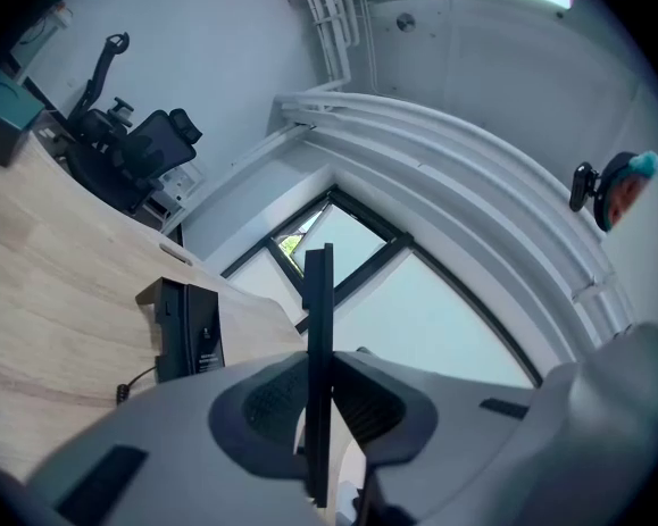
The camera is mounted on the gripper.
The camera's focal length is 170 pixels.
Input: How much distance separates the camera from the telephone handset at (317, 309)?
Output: 0.108 m.
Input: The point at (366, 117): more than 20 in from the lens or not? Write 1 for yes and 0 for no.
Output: 1
